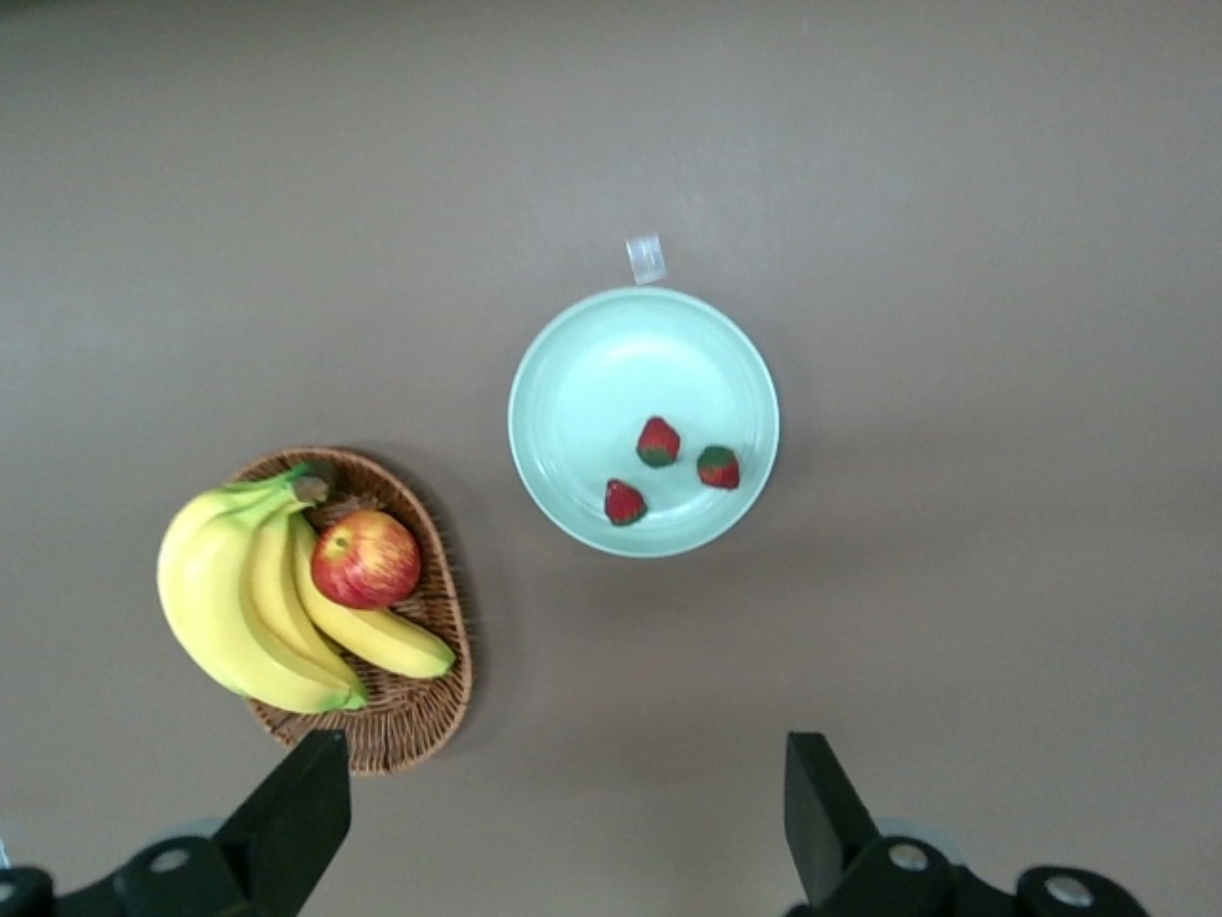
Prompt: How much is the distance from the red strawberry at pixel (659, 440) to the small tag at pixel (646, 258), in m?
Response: It comes to 0.132 m.

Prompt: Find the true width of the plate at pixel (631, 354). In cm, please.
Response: Just about 19.7 cm.

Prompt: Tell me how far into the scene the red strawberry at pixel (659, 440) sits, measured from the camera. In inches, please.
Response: The camera is 21.2 in from the red strawberry at pixel (659, 440).

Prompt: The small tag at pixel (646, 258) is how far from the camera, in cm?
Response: Looks like 53.8 cm.

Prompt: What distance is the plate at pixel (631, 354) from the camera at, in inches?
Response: Approximately 21.6 in.

